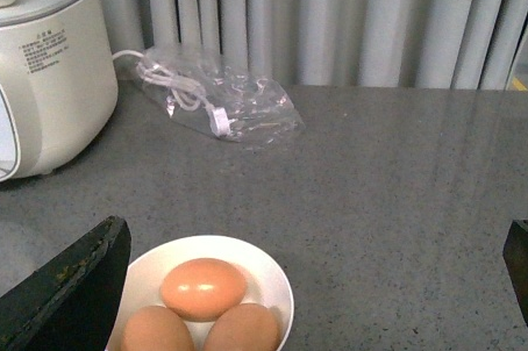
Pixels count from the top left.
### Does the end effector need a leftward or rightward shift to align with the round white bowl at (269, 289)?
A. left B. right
A

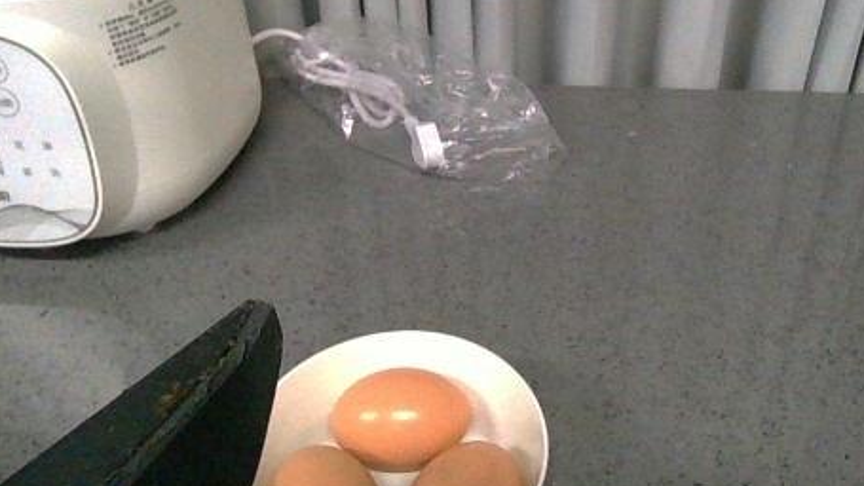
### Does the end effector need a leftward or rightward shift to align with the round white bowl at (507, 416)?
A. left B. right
A

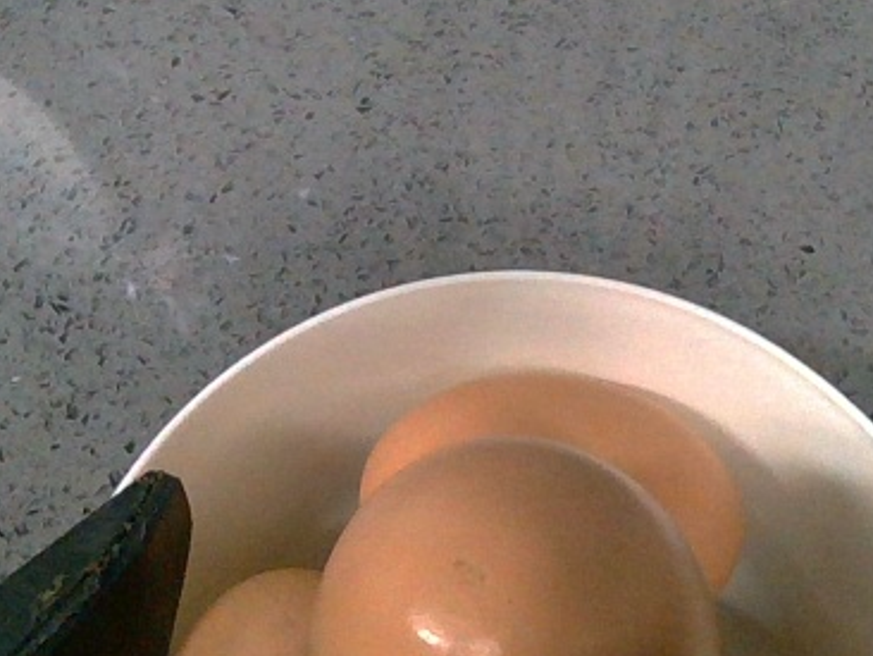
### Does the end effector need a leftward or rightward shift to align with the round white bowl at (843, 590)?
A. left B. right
B

